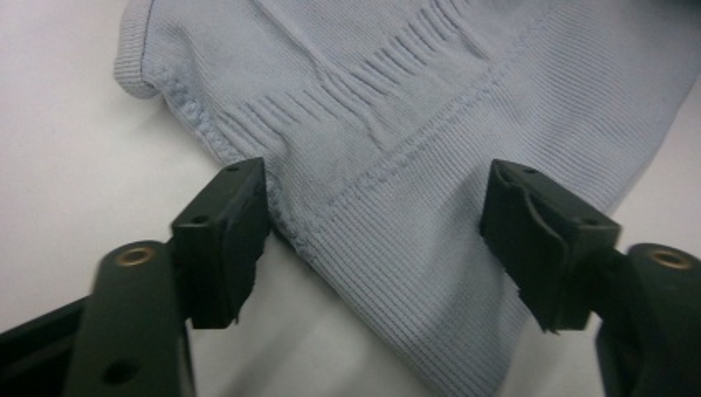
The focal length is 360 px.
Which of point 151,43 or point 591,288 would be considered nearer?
point 591,288

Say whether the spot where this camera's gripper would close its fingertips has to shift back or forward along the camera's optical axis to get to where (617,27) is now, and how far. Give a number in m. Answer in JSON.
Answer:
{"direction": "forward", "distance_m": 0.026}

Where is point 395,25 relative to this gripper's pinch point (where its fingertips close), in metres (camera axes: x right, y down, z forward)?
(0.010, -0.053, 0.011)

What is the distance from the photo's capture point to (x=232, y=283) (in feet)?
0.227

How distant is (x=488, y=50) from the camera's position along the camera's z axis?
0.122 meters

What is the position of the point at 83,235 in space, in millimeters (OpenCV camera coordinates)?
(-75, 10, 100)

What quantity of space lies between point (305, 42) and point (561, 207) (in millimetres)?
82

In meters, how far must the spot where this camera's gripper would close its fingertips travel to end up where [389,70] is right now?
0.036

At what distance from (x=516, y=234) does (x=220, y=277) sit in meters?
0.063

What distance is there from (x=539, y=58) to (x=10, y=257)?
17.5 cm

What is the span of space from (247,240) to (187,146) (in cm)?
5.4

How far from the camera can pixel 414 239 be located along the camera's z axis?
0.331 ft

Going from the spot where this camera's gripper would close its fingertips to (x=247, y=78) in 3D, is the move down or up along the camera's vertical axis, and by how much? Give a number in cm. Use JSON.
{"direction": "up", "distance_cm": 3.0}

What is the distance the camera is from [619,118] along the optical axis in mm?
124

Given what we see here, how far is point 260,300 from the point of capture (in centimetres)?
9.6

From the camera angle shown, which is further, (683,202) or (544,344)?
(683,202)

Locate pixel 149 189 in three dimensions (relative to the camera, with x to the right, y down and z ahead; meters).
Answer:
(-0.060, -0.003, 0.107)

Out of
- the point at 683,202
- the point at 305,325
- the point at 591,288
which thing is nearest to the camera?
the point at 591,288

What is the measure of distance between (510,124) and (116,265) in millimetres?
106

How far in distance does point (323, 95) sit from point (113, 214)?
7.0 cm

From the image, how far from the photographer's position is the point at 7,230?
0.099 metres

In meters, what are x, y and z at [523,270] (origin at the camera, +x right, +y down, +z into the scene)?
(0.038, 0.016, 0.078)

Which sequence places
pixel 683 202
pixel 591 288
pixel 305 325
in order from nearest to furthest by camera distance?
1. pixel 591 288
2. pixel 305 325
3. pixel 683 202

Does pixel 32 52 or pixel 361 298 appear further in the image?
pixel 32 52

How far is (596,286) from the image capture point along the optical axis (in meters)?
0.067

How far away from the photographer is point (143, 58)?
0.331 feet

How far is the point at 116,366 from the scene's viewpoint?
0.153 ft
